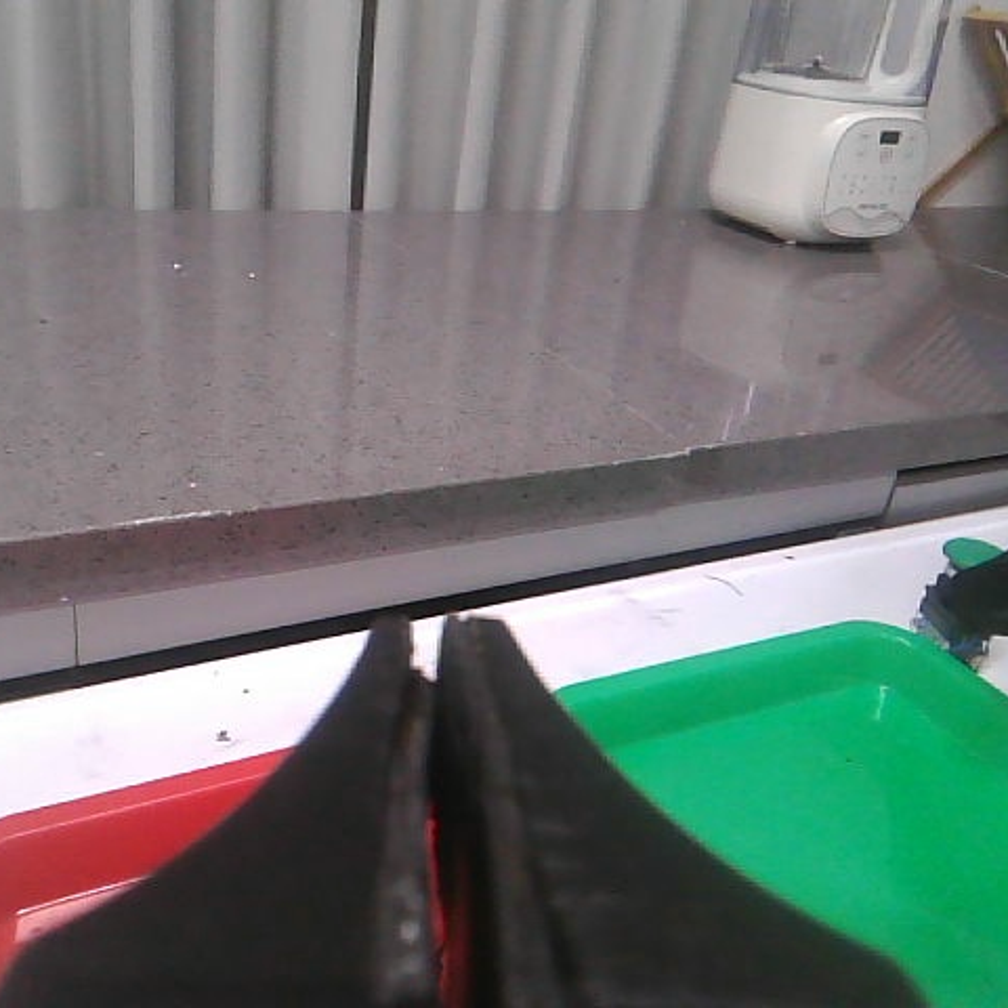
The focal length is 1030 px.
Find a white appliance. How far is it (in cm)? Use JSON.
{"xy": [824, 145], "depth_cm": 116.2}
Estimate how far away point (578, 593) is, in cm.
65.9
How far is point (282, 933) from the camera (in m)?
0.061
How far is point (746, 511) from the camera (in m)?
0.708
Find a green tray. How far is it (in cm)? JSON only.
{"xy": [843, 761], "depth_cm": 53.1}
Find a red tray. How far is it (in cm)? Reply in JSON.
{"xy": [38, 866], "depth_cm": 41.4}
